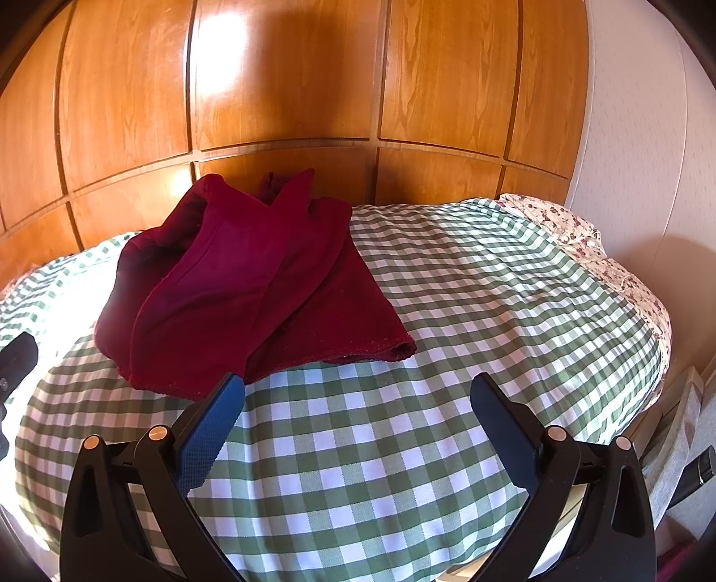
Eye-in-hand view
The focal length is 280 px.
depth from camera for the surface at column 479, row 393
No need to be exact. 10 centimetres
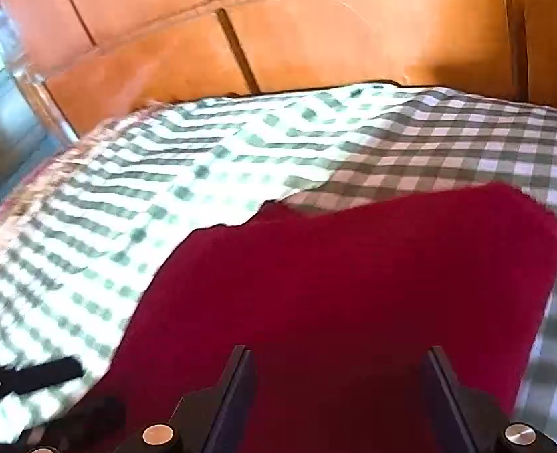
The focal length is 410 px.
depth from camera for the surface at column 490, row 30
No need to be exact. 38 centimetres
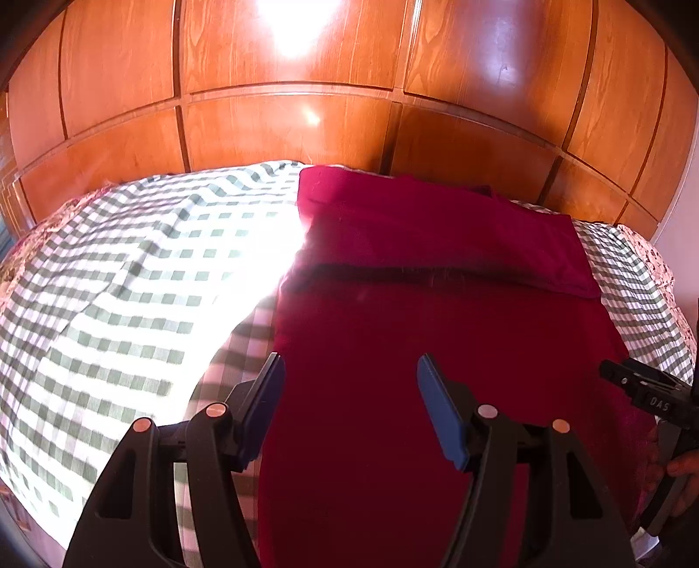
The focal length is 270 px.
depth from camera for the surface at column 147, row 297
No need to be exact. 21 centimetres
